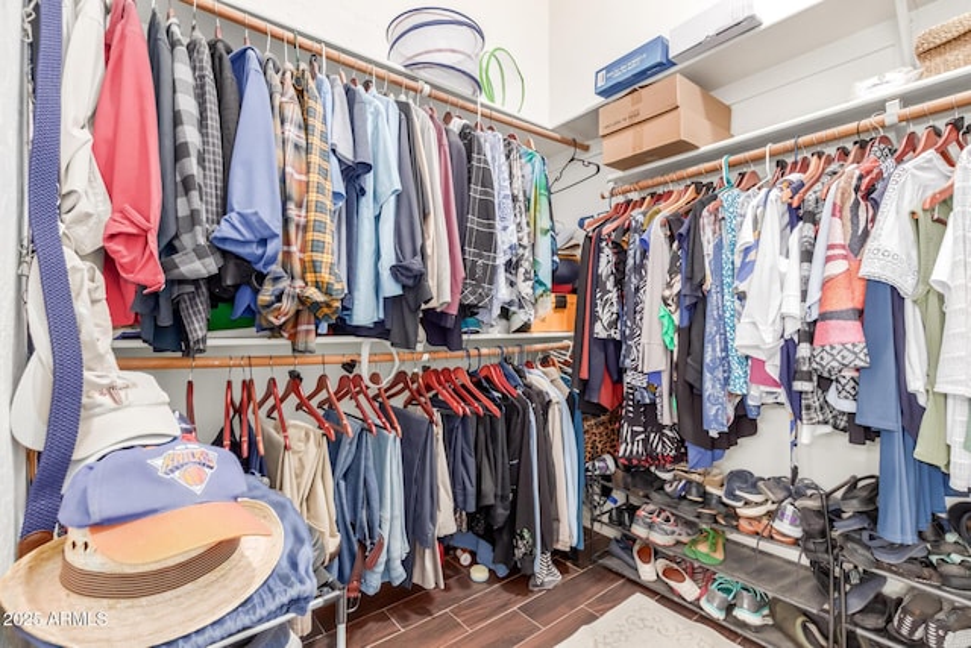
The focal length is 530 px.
What's the z-distance of the cardboard box @ (662, 103) from the camera?

2.03m

For the spot at pixel (451, 456) and the spot at pixel (912, 193), whose distance to the camera is larger?

the spot at pixel (451, 456)

Which one's nearer, the spot at pixel (722, 515) or the plaid flannel shirt @ (190, 207)?

the plaid flannel shirt @ (190, 207)

Is the spot at pixel (927, 550) less than 4m out from the lens? (Y/N)

Y

how far apart the plaid flannel shirt @ (190, 207) and the cardboard box @ (662, 103)

1.67m

Taking depth into account, what's the distance between the spot at pixel (451, 456) and the spot at pixel (722, 515)?

1.01m

